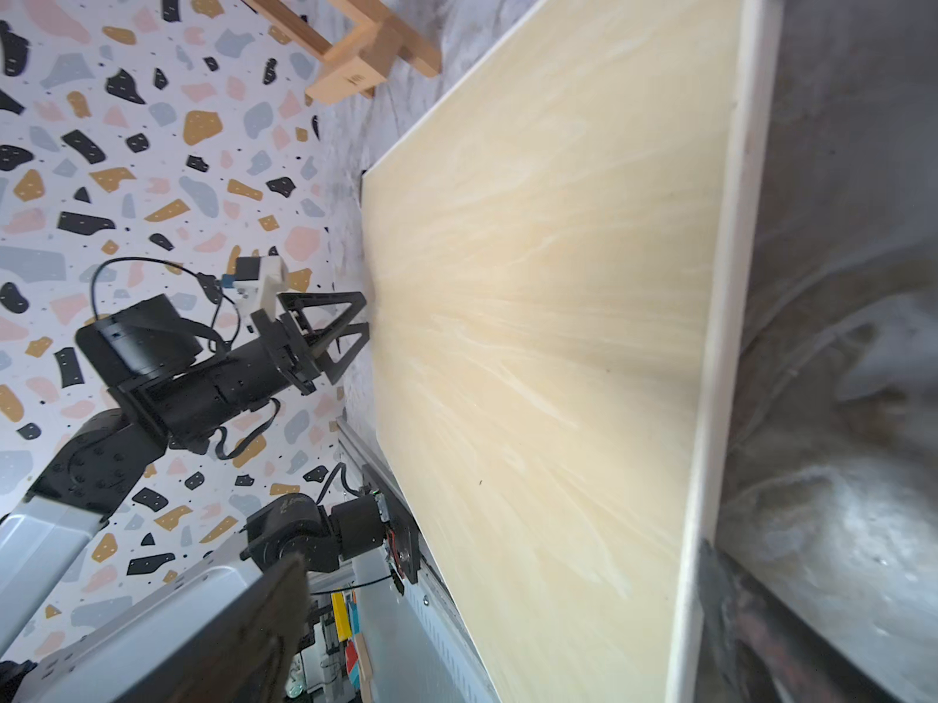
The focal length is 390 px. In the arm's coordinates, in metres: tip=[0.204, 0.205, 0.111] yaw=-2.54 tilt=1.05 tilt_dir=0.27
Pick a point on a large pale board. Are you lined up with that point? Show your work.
Large pale board: at (544, 203)
Spot straight below the gripper: (724, 476)
Gap right in the image ≈ -0.058 m
Gap up in the image ≈ 0.092 m
Image right, in the arm's axes = (cos(yaw), sin(yaw)) = (cos(-2.54), sin(-2.54)) = (-0.824, -0.566)
Image up, in the arm's axes = (-sin(yaw), cos(yaw)) = (0.566, -0.824)
Move = gap right × image right + gap up × image up = -0.058 × (-0.824, -0.566) + 0.092 × (0.566, -0.824) = (0.100, -0.043) m
Target = tip + move = (0.204, 0.205) + (0.100, -0.043) = (0.304, 0.162) m
Length of the move = √(0.100² + (-0.043)²) = 0.109 m
Lined up (within 0.02 m)? 0.109 ≥ 0.02, so no
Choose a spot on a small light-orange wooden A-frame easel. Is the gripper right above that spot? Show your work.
Small light-orange wooden A-frame easel: at (356, 62)
Spot straight below the gripper: (724, 476)
Gap right in the image ≈ -0.218 m
Gap up in the image ≈ 0.191 m
Image right, in the arm's axes = (cos(yaw), sin(yaw)) = (cos(-2.54), sin(-2.54)) = (-0.824, -0.566)
Image up, in the arm's axes = (-sin(yaw), cos(yaw)) = (0.566, -0.824)
Move = gap right × image right + gap up × image up = -0.218 × (-0.824, -0.566) + 0.191 × (0.566, -0.824) = (0.288, -0.034) m
Target = tip + move = (0.204, 0.205) + (0.288, -0.034) = (0.492, 0.171) m
Length of the move = √(0.288² + (-0.034)²) = 0.290 m
Lined up (within 0.02 m)? 0.290 ≥ 0.02, so no
